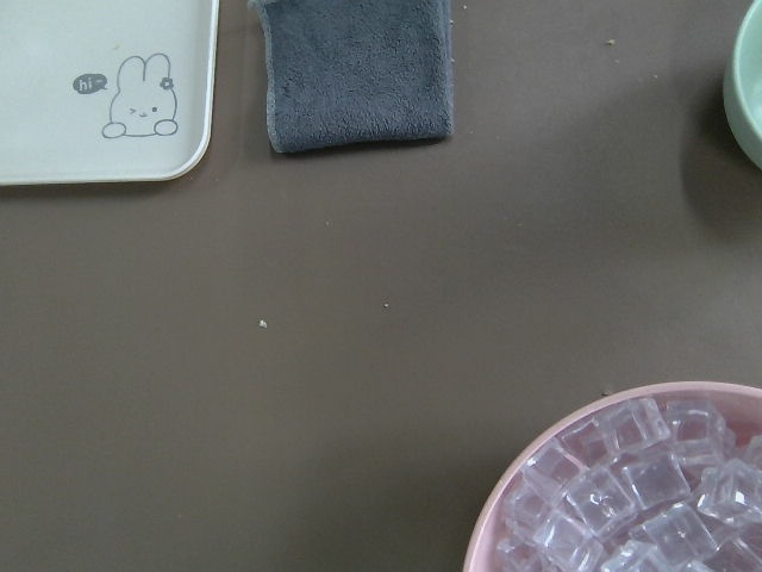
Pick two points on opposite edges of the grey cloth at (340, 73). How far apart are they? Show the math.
Real size ≈ 12.4 cm
Edge pixels: (268, 76), (451, 69)
Apparent size = √((451 - 268)² + (76 - 69)²) = 183 px
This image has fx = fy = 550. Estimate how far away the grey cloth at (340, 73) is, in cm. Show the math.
Depth = focal length · real size / apparent size = 550 · 12.4 / 183 = 37.3 cm
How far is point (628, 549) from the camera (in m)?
0.26
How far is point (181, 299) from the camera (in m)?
0.38
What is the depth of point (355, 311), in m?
0.36
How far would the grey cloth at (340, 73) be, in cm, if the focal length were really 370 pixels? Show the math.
Depth = focal length · real size / apparent size = 370 · 12.4 / 183 = 25.1 cm
